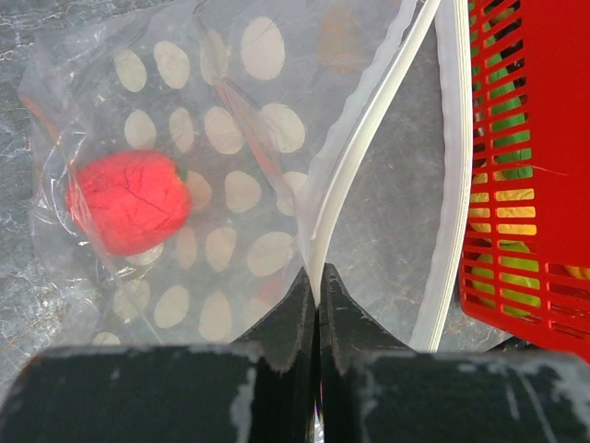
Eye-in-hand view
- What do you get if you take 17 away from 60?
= Forty-three
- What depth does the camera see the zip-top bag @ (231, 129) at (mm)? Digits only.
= 299
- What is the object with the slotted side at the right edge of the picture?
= It is a red plastic basket with some green and yellow things inside.
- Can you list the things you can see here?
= I can see a clear plastic bag with pale oval spots, a rounded red item with a bit of green, a red basket holding green and yellow items, a grey marbled surface and dark gripper fingers.
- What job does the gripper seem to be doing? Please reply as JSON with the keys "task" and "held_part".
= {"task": "handling a clear plastic bag, perhaps to open or close it", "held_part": "the edge of the bag's opening"}
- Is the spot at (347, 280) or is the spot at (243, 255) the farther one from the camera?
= spot at (347, 280)
